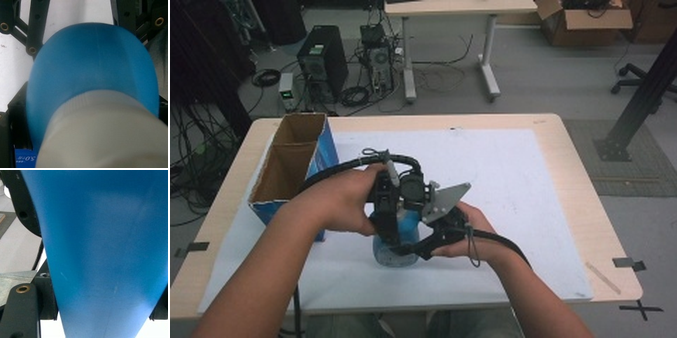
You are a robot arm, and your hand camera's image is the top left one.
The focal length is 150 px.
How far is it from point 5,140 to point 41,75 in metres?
0.038

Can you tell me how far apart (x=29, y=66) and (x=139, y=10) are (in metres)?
0.198

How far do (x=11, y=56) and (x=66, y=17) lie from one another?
0.358 ft

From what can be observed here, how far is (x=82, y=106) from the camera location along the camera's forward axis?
0.068 m

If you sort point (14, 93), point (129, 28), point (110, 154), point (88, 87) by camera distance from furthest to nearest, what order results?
point (14, 93), point (129, 28), point (88, 87), point (110, 154)

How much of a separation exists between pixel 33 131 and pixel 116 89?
5.4cm

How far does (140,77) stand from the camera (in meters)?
0.088

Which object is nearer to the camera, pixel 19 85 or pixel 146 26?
pixel 146 26

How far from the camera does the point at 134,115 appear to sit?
6.2cm

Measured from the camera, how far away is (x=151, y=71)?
9.4 cm

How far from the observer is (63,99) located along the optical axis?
0.261ft

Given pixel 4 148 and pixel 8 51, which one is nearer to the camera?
pixel 4 148

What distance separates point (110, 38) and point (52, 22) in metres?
0.173

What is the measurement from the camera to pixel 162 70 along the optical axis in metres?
0.391

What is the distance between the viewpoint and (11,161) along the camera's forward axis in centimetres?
5.9

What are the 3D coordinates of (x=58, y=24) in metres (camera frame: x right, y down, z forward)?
(-0.040, -0.093, 0.234)

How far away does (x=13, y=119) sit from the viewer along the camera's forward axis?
0.089 m

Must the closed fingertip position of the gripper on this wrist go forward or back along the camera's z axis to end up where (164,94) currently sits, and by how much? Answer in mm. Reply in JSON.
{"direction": "forward", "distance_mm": 278}

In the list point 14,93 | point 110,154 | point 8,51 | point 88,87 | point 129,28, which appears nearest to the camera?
point 110,154

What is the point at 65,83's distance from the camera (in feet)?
0.265

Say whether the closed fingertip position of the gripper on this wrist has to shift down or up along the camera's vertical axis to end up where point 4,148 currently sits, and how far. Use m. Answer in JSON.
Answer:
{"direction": "down", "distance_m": 0.020}

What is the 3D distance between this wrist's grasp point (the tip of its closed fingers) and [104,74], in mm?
38

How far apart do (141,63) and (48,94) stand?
56 millimetres

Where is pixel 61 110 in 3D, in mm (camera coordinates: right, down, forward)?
(-11, 13, 72)

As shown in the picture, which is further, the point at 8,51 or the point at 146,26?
the point at 8,51

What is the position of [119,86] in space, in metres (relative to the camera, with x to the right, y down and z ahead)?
(0.018, 0.001, 0.081)

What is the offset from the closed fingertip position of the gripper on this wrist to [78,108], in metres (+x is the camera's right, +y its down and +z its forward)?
(0.000, 0.003, -0.047)
